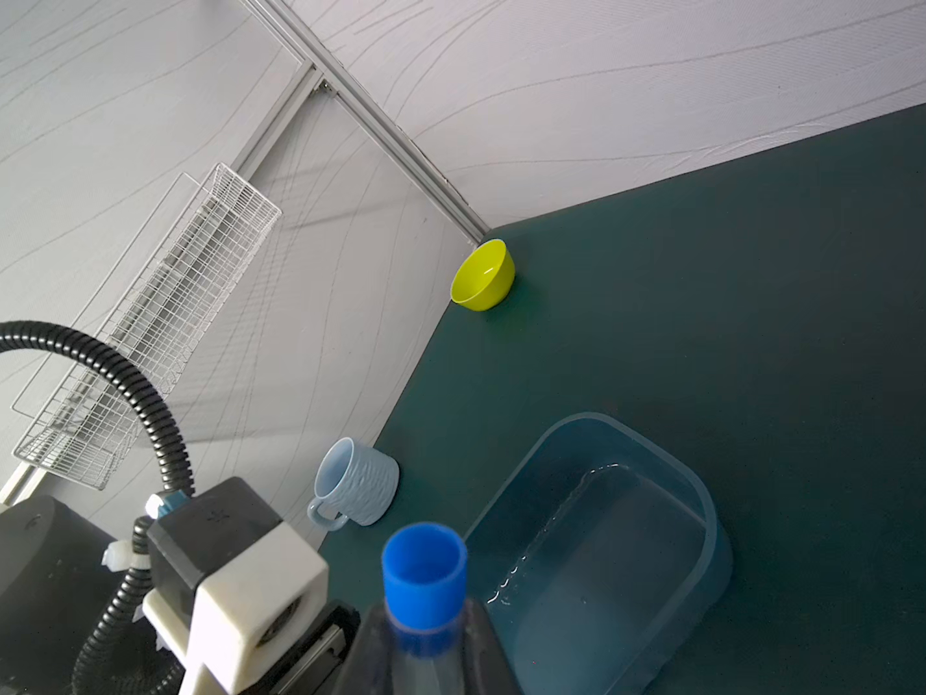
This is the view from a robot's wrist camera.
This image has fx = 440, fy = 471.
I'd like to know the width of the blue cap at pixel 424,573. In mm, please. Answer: 15 mm
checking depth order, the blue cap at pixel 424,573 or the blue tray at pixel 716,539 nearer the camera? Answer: the blue cap
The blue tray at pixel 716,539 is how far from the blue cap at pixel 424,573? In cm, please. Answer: 25.5 cm
